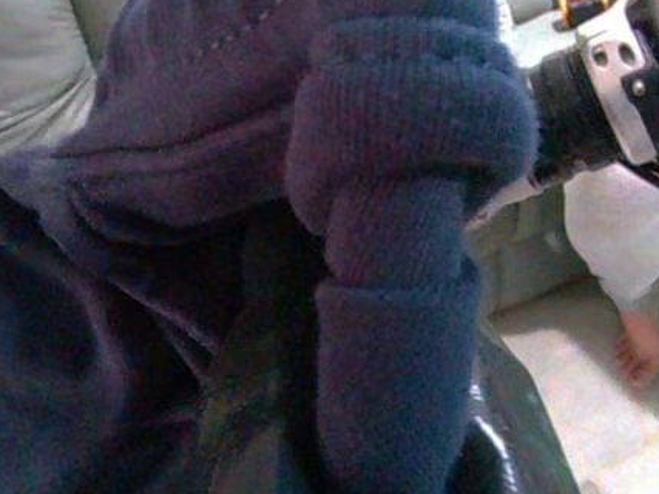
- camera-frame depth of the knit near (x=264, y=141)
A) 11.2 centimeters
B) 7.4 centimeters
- B) 7.4 centimeters
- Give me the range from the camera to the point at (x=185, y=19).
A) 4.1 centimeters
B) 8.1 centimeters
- B) 8.1 centimeters
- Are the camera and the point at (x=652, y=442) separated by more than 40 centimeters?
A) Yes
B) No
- A) Yes
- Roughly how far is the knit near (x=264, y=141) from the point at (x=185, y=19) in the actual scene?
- 2.2 centimeters.
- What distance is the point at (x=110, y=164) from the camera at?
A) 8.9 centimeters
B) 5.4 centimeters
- A) 8.9 centimeters
